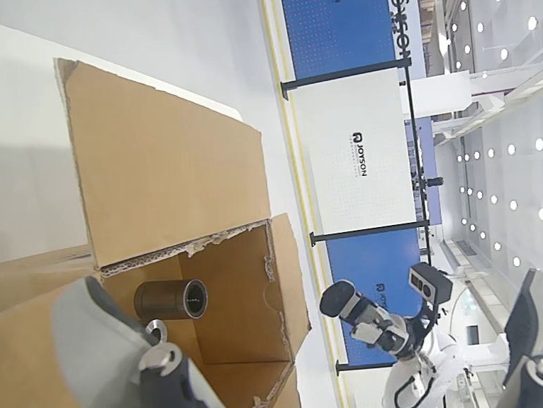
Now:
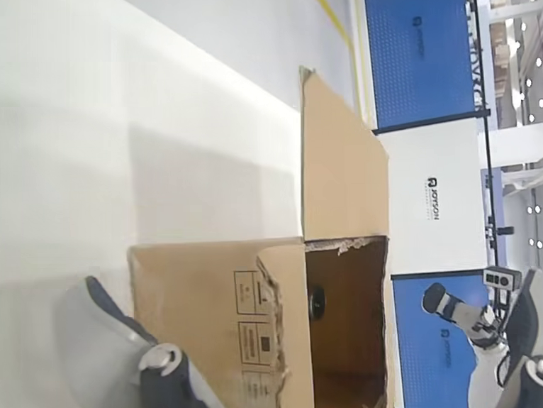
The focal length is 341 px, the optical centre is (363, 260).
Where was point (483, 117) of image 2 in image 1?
[404, 67]
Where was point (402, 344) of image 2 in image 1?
hidden
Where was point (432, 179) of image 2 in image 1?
[356, 134]
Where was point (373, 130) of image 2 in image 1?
[291, 83]
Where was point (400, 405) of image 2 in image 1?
[343, 358]
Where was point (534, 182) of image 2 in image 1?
[463, 130]
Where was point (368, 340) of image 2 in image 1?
[262, 326]
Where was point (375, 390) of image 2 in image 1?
[270, 377]
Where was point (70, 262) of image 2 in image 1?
out of view
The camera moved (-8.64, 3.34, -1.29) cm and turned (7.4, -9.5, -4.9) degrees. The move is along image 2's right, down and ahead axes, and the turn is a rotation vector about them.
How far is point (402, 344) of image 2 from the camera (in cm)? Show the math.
Match in image 1: hidden, so can't triangulate
Depth ≈ 335.6 cm
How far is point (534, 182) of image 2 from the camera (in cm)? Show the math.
Match in image 1: (463, 130)
Lens distortion: small
Without the rotation = (463, 130) rotated by (-7.4, 9.5, 4.9) degrees = (532, 183)
Shift in x = 532 − 534 = -2 px, too small to triangulate
Depth ≈ 651.4 cm
